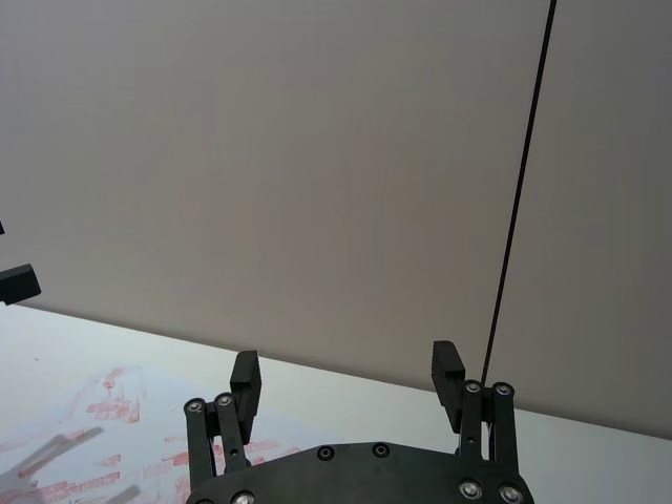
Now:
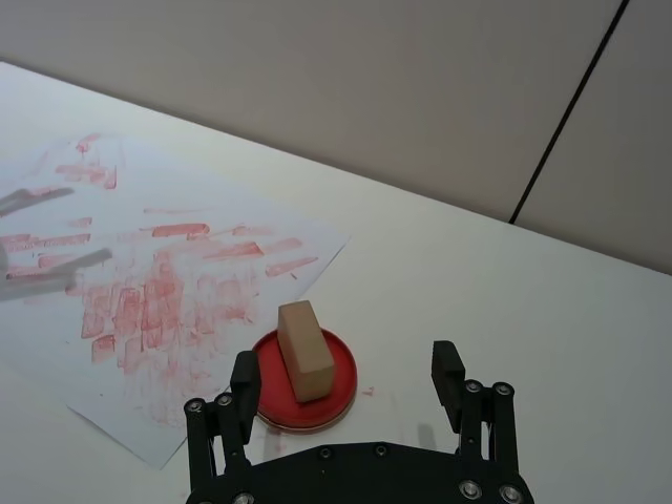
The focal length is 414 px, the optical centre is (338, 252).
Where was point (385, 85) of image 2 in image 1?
[355, 304]
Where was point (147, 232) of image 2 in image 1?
[169, 462]
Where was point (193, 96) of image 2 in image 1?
[200, 322]
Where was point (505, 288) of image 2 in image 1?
hidden
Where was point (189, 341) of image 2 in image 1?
out of view
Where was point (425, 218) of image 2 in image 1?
[405, 409]
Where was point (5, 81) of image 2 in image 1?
[42, 328]
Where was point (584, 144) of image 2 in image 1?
[517, 332]
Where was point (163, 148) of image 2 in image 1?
[176, 374]
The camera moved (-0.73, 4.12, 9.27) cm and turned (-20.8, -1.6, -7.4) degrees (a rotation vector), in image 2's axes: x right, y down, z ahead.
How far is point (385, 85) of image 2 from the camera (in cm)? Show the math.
Match in image 1: (355, 304)
Lens distortion: small
Corrected for the turn = (355, 304) rotated by (20.8, 1.6, 7.4) degrees = (370, 155)
Shift in y = 155 - 85 = 70 px
Pixels from centre = 155 - 252 = -97 px
Depth = (focal length · move down - pixels from centre · move ahead) / shift = (414 · 4.12 - (-97) · 9.27) / 70 = (1705.68 - (-899.19)) / 70 = 2604.87 / 70 = 37.2 cm
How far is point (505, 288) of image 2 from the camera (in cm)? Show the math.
Match in image 1: hidden, so can't triangulate
Estimated depth ≈ 33.2 cm
